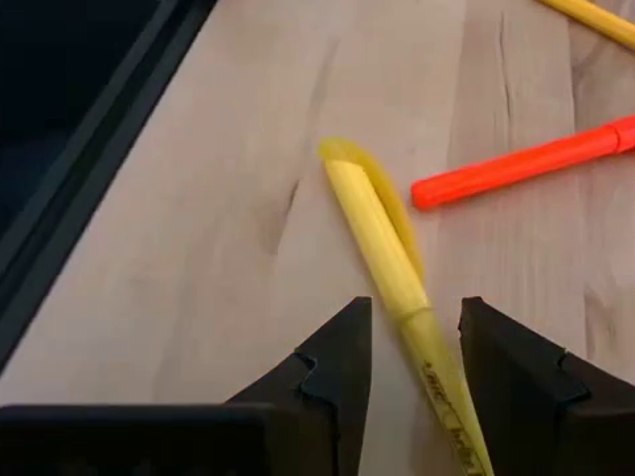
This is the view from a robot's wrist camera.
To move the orange-red crayon located at 569,143 toward the frame edge it is already nearest, should the wrist yaw right or left?
(1) right
(2) left
Answer:
2
If a pointer landed on the orange-red crayon located at 569,143 when it was meant for the thick yellow stick located at 373,232, which direction would correct it, right or left?
(1) left
(2) right
Answer:
1
